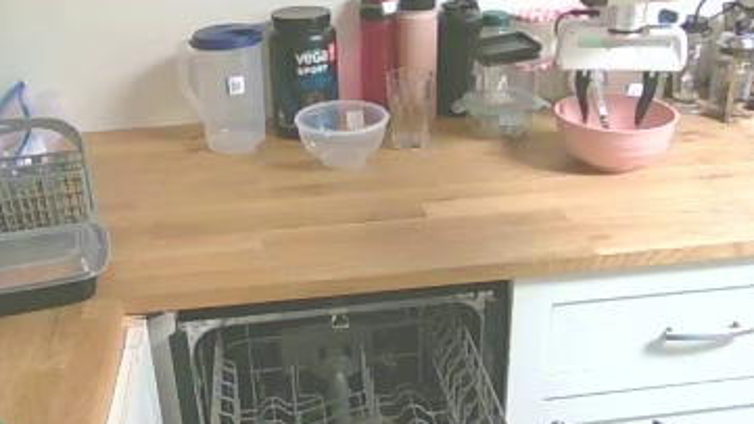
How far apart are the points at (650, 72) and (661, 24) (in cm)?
8.8
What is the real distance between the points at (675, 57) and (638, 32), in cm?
7.5
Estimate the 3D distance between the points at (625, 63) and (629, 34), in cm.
5.3
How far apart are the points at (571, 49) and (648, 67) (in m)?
0.125
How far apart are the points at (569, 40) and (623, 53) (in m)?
0.087
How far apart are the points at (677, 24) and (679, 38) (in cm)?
2.8
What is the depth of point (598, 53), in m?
1.317
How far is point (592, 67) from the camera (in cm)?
132.8
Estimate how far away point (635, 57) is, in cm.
131.0
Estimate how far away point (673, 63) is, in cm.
130.4
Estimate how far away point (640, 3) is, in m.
1.175
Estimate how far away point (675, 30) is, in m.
1.275
